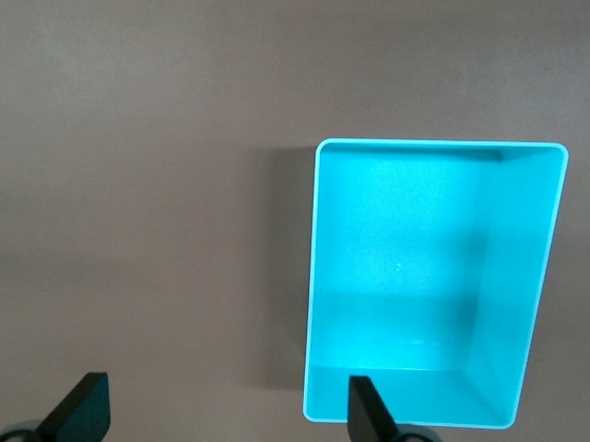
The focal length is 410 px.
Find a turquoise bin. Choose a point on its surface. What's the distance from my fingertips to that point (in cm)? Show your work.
Where the fingertips would meet: pixel (232, 384), depth: about 16.4 cm
Turquoise bin: pixel (433, 229), depth: about 50.6 cm
Ahead = object depth - fingertip depth = 50.6 - 16.4 = 34.2 cm
Right of the fingertips: about 22.7 cm
Down from the fingertips: about -6.8 cm
Distance = sqrt(ahead^2 + right^2 + down^2) = sqrt(34.2^2 + 22.7^2 + (-6.8)^2) = 41.6 cm
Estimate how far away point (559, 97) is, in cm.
47.1
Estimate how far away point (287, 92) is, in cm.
48.5
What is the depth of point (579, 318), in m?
0.529
